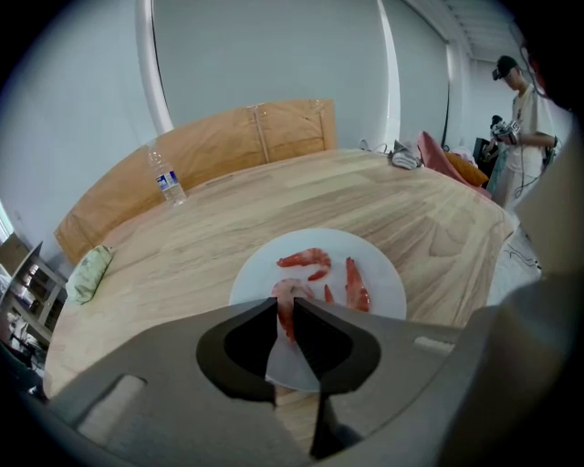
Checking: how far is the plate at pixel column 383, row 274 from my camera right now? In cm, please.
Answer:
It's roughly 11.2 centimeters from the lens.
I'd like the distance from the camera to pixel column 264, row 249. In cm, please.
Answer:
That's 16.5 centimeters.
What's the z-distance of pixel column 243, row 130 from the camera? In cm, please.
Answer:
About 51.2 centimeters from the camera.
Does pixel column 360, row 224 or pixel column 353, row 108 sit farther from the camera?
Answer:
The more distant is pixel column 353, row 108.
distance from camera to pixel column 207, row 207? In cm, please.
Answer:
I'd say 32.0 centimeters.
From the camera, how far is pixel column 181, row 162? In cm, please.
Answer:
Close to 47.4 centimeters.
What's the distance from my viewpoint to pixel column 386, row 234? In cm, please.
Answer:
It's about 16.3 centimeters away.
